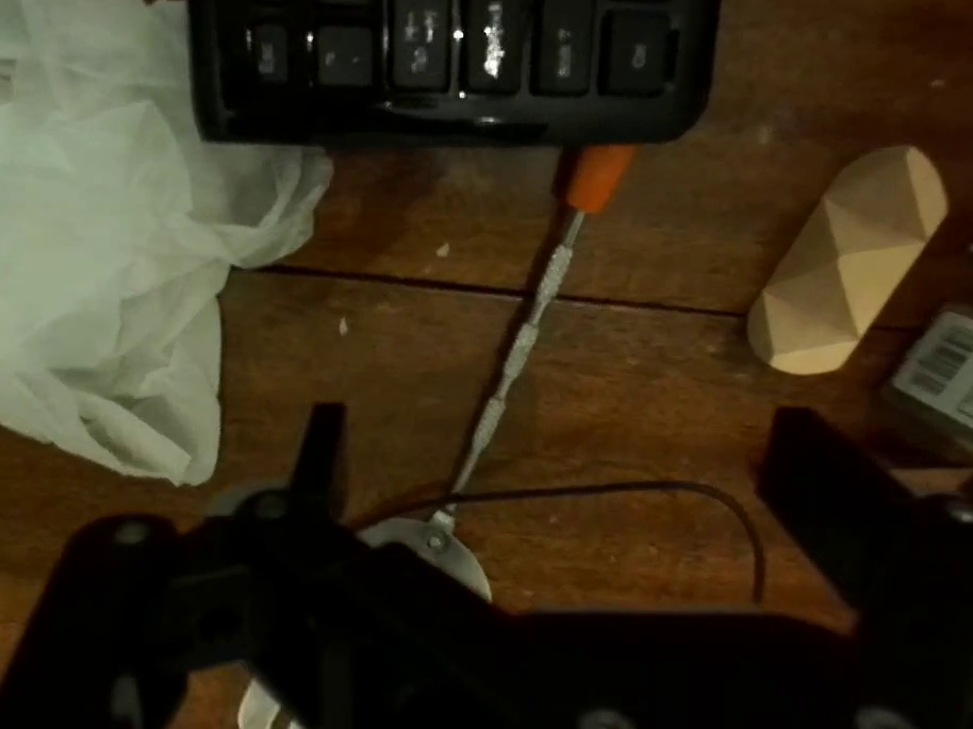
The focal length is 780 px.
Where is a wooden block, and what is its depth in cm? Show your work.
Pixel: (846, 260)
Opposite edges: (775, 369), (921, 150)
Size in pixels = √((921 - 775)² + (369 - 150)²) = 263 px
Physical size ≈ 7.5 cm
Depth = focal length · physical size / size in pixels = 780 · 7.5 / 263 = 22.2 cm
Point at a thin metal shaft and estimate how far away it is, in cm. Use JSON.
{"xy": [513, 367], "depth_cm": 25.7}
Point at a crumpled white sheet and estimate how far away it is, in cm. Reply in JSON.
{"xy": [61, 229], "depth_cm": 21.6}
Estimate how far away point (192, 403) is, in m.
0.247
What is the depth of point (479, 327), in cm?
25.7
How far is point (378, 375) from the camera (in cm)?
25.9
